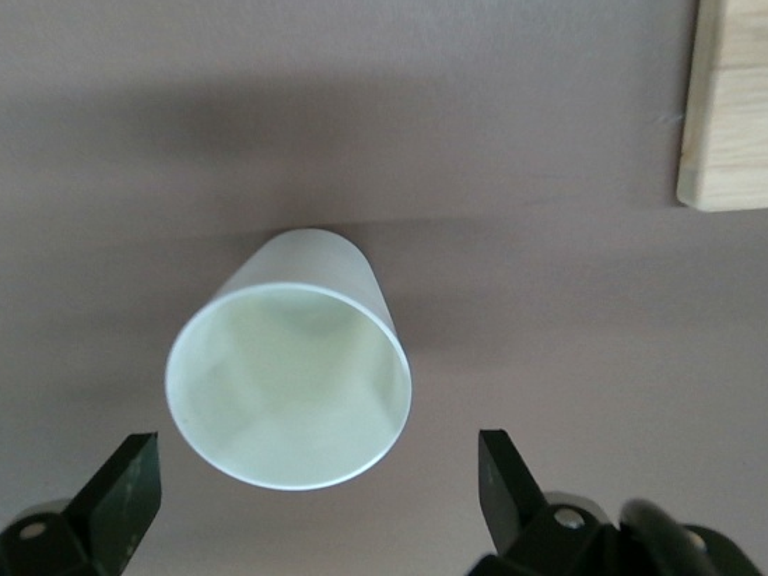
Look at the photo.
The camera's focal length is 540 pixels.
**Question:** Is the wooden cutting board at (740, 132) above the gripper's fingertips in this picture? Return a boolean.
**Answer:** True

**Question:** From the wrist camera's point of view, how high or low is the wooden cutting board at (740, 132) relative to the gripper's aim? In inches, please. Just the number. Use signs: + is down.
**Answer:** -3.8

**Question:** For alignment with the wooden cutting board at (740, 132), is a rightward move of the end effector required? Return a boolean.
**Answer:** True

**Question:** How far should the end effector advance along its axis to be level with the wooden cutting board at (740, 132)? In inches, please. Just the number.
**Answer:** 1.9

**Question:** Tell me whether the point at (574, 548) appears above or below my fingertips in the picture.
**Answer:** Below

